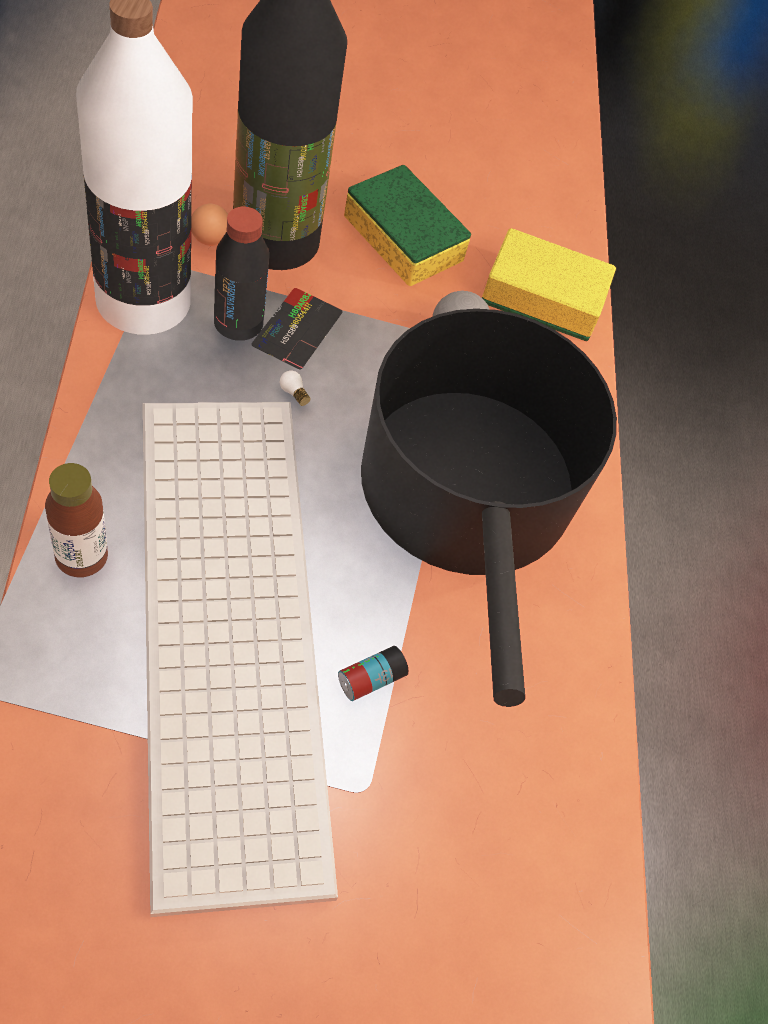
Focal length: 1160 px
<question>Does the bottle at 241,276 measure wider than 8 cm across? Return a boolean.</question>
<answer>false</answer>
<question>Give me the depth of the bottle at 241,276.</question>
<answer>approx. 101 cm</answer>
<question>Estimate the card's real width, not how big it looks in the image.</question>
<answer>approx. 5 cm</answer>
